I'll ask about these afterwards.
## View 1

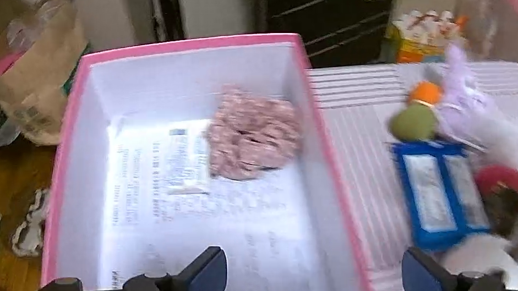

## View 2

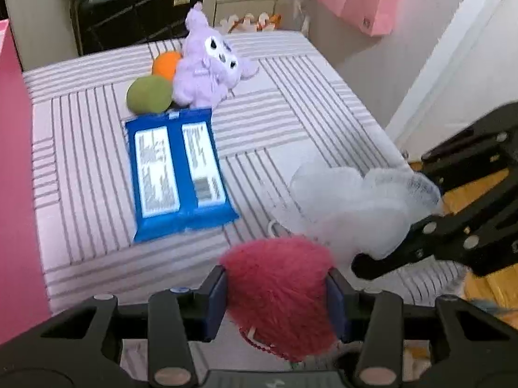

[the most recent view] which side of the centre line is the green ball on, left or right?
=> left
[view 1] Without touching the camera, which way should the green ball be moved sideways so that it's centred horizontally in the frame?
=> left
